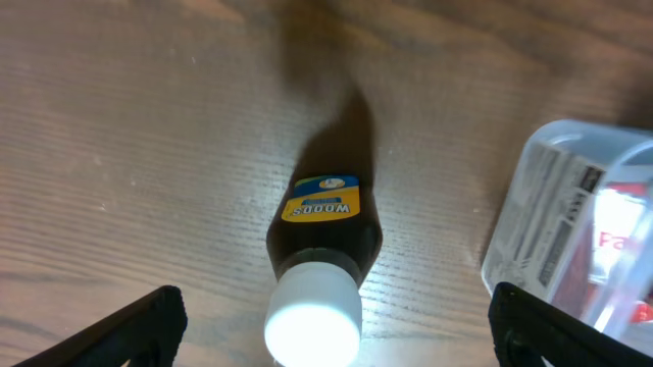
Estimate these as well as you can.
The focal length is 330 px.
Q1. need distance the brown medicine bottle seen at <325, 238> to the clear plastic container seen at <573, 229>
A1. 10.1 cm.

